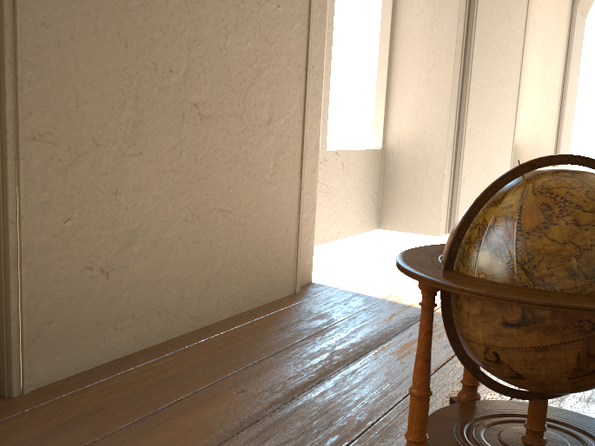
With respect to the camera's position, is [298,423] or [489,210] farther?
[298,423]

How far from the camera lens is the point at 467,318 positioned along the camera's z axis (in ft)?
9.50

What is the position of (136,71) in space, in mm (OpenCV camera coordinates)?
(-945, -888, 4627)

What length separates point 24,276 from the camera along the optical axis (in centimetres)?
400

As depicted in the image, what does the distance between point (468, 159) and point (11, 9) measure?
8.25 metres

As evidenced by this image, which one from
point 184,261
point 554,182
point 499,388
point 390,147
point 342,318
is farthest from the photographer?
point 390,147

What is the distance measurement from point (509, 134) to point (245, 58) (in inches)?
334

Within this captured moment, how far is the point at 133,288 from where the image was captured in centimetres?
479

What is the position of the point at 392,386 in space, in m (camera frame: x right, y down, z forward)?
(0.56, 0.96, 4.46)

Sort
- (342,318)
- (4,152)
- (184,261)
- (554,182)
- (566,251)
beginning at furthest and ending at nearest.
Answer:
(342,318), (184,261), (4,152), (554,182), (566,251)

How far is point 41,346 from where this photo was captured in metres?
4.16

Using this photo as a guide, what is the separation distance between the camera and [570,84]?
58.4 ft

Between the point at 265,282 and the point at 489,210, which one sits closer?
the point at 489,210

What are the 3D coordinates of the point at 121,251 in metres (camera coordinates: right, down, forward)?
(-1.06, 0.17, 4.66)

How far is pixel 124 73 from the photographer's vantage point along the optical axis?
454cm

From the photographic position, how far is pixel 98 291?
4.52 m

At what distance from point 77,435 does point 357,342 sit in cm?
227

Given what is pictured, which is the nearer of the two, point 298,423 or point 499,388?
point 499,388

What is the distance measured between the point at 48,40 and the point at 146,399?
1.92 metres

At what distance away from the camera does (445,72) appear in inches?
407

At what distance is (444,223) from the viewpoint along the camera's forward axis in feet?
35.2

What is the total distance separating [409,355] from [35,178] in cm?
260

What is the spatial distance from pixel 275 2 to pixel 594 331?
13.3 feet
